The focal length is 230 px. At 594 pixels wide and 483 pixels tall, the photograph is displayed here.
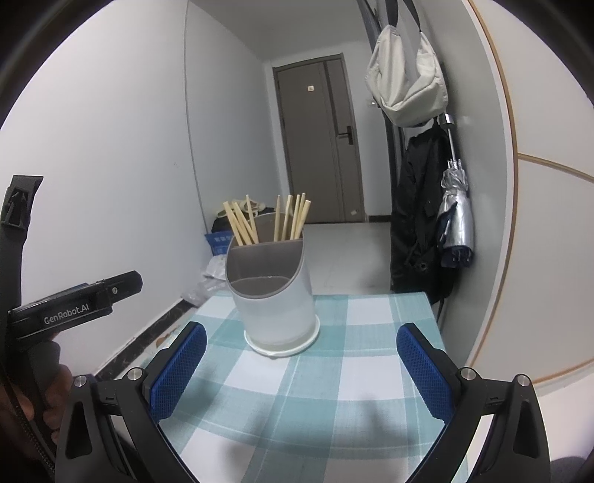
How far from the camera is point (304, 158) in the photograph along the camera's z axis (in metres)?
2.465

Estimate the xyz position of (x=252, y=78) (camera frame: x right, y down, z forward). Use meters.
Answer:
(-0.534, -1.883, 1.825)

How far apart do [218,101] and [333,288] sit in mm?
1631

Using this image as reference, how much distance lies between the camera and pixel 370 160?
224.7 cm

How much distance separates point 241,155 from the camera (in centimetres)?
177.9

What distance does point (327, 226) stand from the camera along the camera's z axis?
257.0 centimetres

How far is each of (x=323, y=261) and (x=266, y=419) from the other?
1476 mm

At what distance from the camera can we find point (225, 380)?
10.22 inches

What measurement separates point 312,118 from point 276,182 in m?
0.860

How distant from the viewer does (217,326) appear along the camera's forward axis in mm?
378

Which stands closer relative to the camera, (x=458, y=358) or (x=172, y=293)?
(x=458, y=358)

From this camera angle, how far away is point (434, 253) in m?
0.445

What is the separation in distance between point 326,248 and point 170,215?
48.35 inches

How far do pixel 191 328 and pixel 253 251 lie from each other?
221 mm

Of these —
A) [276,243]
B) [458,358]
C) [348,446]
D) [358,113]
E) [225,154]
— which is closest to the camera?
[348,446]

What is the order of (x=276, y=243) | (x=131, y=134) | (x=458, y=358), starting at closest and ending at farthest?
1. (x=276, y=243)
2. (x=458, y=358)
3. (x=131, y=134)

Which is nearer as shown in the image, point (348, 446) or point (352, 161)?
point (348, 446)

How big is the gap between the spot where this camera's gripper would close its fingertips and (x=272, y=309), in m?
0.143

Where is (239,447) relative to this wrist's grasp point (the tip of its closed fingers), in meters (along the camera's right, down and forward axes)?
(-0.065, 0.156, 0.037)

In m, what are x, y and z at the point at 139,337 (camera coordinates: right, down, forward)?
(-0.809, 0.399, 0.868)

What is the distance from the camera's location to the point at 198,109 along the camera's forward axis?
1.215 m

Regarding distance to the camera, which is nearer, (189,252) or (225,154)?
(189,252)

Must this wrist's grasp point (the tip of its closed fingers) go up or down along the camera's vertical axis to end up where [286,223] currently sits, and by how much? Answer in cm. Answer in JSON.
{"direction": "up", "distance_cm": 8.4}

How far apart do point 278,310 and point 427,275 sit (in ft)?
1.199

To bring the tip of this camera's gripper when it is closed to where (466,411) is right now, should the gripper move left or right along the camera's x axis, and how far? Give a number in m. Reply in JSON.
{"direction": "right", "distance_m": 0.049}

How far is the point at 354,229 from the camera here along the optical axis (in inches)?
91.94

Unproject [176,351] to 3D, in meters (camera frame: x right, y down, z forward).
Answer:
(-0.052, 0.039, 0.078)
